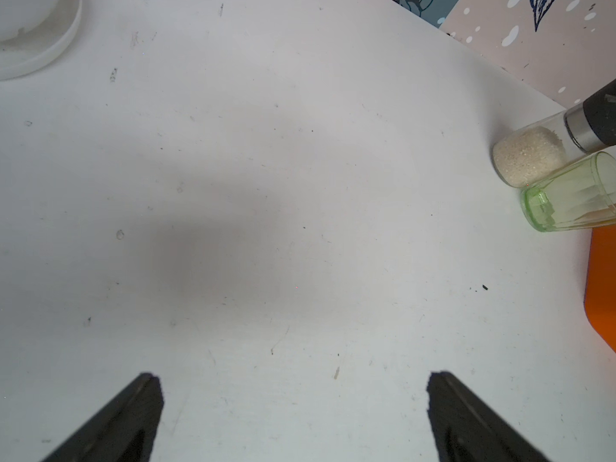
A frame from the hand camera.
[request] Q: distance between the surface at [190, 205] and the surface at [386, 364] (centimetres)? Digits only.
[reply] 18.4
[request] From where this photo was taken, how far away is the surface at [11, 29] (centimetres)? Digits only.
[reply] 14.7
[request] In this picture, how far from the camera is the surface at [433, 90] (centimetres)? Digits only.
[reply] 36.0
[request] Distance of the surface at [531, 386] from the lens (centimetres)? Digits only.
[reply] 29.1
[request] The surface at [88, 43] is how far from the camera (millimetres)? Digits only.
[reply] 196
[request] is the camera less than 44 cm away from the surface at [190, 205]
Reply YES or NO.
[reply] YES
